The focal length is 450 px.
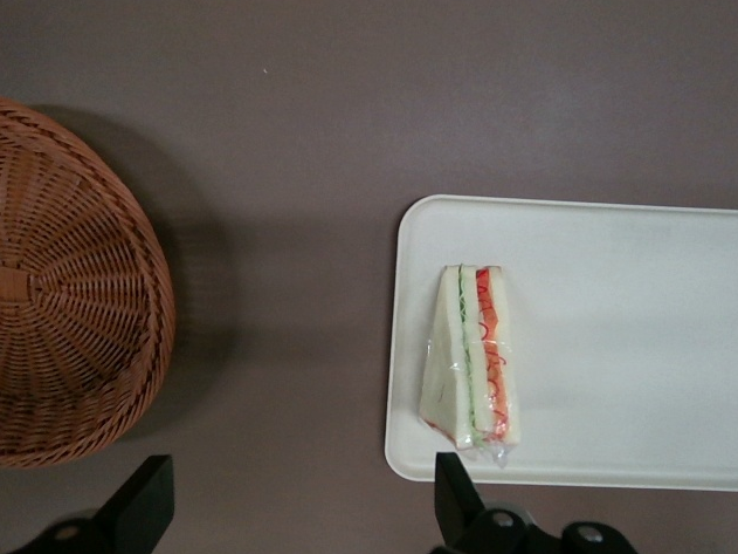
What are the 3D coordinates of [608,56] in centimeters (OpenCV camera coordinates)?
(18.7, -17.2, 35.4)

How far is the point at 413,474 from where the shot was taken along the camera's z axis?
1.411ft

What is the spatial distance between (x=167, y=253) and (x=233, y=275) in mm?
58

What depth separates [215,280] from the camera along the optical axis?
0.39m

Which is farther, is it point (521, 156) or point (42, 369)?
point (42, 369)

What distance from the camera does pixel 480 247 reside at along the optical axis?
1.263 feet

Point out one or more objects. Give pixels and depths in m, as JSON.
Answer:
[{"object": "cream tray", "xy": [625, 336], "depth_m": 0.403}, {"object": "reddish-brown woven basket", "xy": [63, 301], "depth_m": 0.383}, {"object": "sandwich", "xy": [471, 354], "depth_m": 0.351}]

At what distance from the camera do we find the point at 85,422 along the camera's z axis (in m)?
0.38

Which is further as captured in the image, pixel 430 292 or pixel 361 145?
pixel 430 292

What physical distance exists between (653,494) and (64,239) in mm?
588

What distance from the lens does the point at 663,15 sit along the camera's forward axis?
34.8 centimetres

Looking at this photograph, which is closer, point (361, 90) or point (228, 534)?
point (361, 90)

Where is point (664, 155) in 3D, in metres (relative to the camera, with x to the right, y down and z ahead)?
(0.242, -0.100, 0.370)

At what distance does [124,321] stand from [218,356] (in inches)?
3.28

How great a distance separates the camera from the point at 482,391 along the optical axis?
0.34 m

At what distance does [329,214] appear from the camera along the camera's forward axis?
14.99 inches

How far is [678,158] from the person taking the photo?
0.37 m

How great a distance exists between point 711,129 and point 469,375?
0.28m
